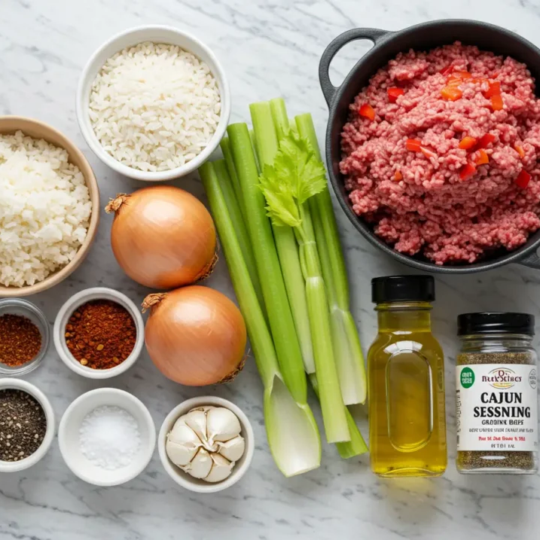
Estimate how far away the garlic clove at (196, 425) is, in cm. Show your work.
Edge pixels: (201, 407), (202, 442)
True size: about 2.5 cm
Apparent size = sqrt((202 - 201)^2 + (442 - 407)^2) = 35 px
Focal length: about 1020 px
Distance = focal length * true size / apparent size = 1020 * 2.5 / 35 = 72.9 cm
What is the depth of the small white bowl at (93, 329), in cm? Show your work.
Edge pixels: (98, 287), (98, 379)
True size: about 6.8 cm
Apparent size = 379 - 287 = 92 px
Distance = focal length * true size / apparent size = 1020 * 6.8 / 92 = 75.4 cm
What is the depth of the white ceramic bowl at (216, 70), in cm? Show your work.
Edge pixels: (153, 24), (153, 182)
True size: about 11.3 cm
Apparent size = 182 - 24 = 158 px
Distance = focal length * true size / apparent size = 1020 * 11.3 / 158 = 72.9 cm
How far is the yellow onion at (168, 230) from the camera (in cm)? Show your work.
Edge pixels: (110, 238), (217, 238)
True size: about 7.5 cm
Apparent size = 217 - 110 = 107 px
Distance = focal length * true size / apparent size = 1020 * 7.5 / 107 = 71.5 cm
